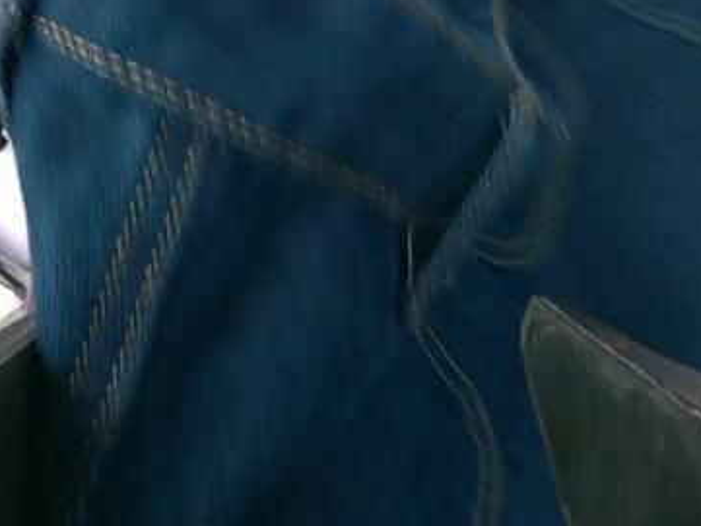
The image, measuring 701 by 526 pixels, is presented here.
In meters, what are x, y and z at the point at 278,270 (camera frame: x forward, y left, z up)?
(0.140, 0.013, -0.001)

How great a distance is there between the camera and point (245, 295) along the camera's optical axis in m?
0.137

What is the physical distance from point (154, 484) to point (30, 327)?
3.3 centimetres

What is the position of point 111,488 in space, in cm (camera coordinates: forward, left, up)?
(12.3, 3.9, -3.6)

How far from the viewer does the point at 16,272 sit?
0.951m

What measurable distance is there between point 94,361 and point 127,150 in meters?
0.034

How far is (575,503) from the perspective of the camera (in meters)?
0.125

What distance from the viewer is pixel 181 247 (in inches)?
4.93

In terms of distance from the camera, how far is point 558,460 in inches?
5.23

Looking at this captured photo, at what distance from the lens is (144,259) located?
0.122 meters

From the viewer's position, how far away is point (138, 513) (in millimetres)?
127

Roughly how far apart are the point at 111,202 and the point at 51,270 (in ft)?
0.047

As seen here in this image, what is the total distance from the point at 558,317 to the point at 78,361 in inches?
3.12

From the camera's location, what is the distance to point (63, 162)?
0.121 meters

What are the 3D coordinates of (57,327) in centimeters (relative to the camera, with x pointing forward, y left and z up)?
(12.4, 4.8, -1.1)

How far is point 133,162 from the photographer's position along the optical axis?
0.399 ft
